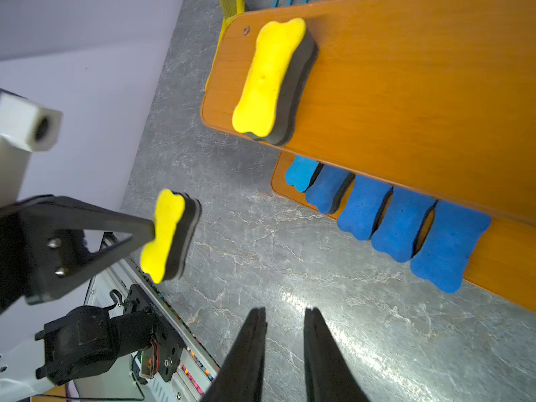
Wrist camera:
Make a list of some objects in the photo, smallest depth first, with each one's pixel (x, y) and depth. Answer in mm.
blue sponge eraser: [456, 230]; 186 mm
blue sponge eraser: [396, 236]; 207 mm
blue sponge eraser: [368, 196]; 228 mm
blue sponge eraser: [326, 193]; 252 mm
blue sponge eraser: [300, 174]; 275 mm

